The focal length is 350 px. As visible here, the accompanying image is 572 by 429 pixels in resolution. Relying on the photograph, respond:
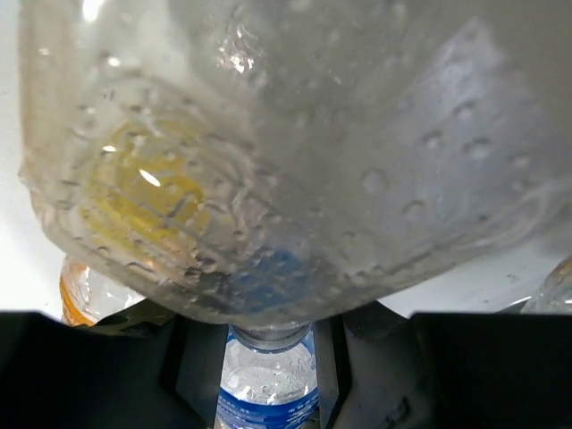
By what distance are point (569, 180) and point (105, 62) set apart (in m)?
0.130

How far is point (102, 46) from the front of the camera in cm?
9.5

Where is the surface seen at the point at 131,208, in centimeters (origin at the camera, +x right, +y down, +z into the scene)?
(-3.5, -0.2, 8.0)

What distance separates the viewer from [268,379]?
144mm

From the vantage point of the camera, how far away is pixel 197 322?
0.298 feet

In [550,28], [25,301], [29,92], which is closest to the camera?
[550,28]

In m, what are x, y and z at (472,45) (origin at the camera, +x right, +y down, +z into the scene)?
(0.040, -0.037, 0.075)

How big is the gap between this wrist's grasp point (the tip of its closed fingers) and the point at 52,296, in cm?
25.4

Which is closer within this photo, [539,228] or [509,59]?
[509,59]

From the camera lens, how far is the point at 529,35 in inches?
2.80

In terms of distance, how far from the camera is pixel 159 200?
79 mm

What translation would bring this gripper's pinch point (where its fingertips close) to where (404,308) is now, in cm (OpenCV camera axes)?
(6.3, 2.7, 1.8)

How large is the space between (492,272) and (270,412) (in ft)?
0.350

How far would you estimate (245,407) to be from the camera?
147 millimetres

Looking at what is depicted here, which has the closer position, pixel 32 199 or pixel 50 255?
pixel 32 199

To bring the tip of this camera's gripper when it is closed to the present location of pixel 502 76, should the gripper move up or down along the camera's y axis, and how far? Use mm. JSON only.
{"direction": "up", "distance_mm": 48}

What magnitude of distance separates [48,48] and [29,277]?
0.798ft

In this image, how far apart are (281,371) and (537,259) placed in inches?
4.07

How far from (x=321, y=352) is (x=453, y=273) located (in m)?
0.067

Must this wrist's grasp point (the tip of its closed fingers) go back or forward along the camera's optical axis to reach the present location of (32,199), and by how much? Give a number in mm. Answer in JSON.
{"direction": "forward", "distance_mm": 22}

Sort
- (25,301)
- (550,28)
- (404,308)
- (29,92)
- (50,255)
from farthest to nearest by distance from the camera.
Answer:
(25,301) → (50,255) → (404,308) → (29,92) → (550,28)

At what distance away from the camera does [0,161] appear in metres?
0.159

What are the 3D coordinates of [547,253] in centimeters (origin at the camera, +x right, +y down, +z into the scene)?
(8.7, 1.2, 11.6)

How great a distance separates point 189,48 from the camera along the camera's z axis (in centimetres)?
8.7

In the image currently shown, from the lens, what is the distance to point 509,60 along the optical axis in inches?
2.97

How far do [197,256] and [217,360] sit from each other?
0.172 ft
